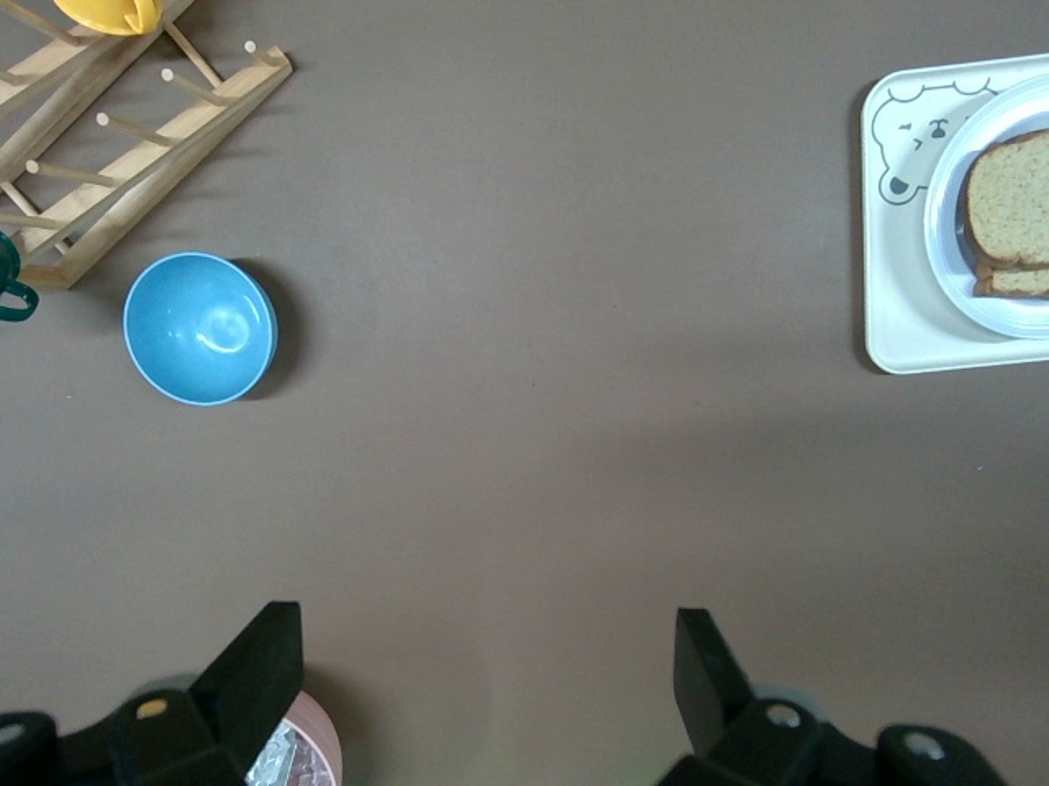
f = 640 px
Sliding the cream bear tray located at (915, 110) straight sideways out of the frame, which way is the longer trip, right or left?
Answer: left
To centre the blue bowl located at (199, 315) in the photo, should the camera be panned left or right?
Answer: left
